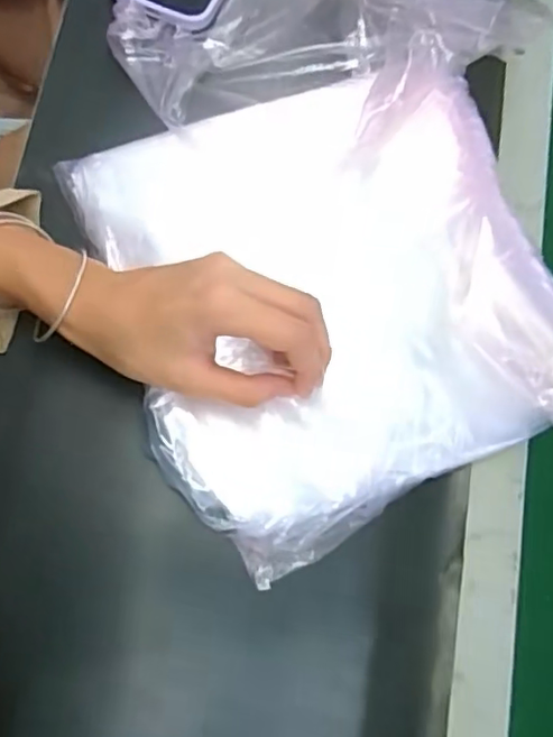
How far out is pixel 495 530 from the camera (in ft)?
1.243

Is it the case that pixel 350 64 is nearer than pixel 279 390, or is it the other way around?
pixel 279 390

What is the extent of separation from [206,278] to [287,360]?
0.058m

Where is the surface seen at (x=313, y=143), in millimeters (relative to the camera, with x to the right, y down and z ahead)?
(21, -139, 411)

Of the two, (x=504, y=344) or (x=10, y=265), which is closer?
(x=10, y=265)

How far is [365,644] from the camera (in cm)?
35.8

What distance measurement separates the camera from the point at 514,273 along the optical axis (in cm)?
38.5

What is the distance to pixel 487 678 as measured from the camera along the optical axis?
35.9cm

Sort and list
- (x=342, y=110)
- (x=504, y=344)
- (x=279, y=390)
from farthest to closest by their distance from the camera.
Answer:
(x=342, y=110)
(x=504, y=344)
(x=279, y=390)

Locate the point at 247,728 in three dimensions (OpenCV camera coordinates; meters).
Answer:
(-0.017, 0.193, 0.346)

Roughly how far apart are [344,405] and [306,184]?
0.448 ft

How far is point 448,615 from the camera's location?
36.2 centimetres

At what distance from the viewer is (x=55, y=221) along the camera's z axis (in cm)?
41.5

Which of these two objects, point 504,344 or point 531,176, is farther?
point 531,176

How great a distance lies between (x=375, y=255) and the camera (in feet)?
1.245

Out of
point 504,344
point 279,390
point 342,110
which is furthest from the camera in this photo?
point 342,110

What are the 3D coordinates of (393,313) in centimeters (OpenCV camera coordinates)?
(6.3, -3.1, 37.5)

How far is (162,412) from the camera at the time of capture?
0.352 m

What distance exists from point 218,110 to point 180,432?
0.215 meters

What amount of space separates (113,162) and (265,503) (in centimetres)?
22.7

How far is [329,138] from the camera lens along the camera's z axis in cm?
41.2

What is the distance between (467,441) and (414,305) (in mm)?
81
